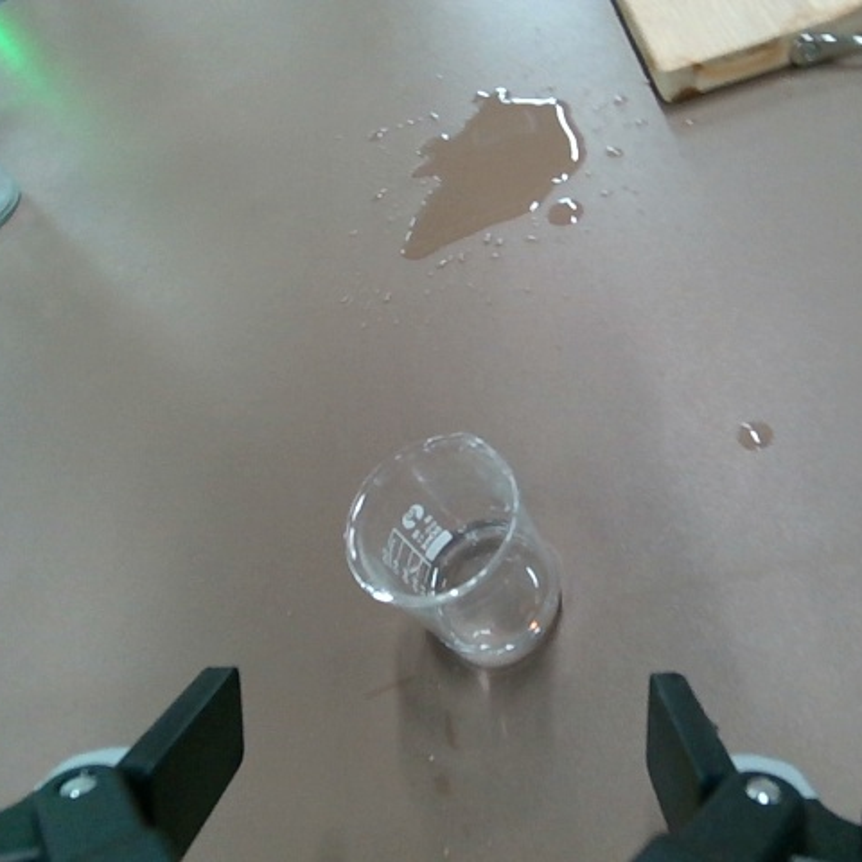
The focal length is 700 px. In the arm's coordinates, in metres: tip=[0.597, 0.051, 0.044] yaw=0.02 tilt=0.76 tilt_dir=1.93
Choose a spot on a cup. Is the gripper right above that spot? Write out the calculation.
Cup: pixel (446, 546)
Going straight down, the gripper lands at: (512, 729)
Offset right in the picture ≈ -0.019 m
Offset up in the picture ≈ 0.058 m
Picture right, in the arm's axes = (cos(yaw), sin(yaw)) = (cos(0.02), sin(0.02)) = (1.000, 0.020)
Picture up, in the arm's axes = (-sin(yaw), cos(yaw)) = (-0.020, 1.000)
Move = offset right * picture right + offset up * picture up = -0.019 * (1.000, 0.020) + 0.058 * (-0.020, 1.000) = (-0.020, 0.058) m
New position = tip + move = (0.597, 0.051) + (-0.020, 0.058) = (0.577, 0.109) m
Distance to move = sqrt((-0.020)^2 + 0.058^2) = 0.061 m
Lined up (within 0.02 m)? 0.061 >= 0.02, so no
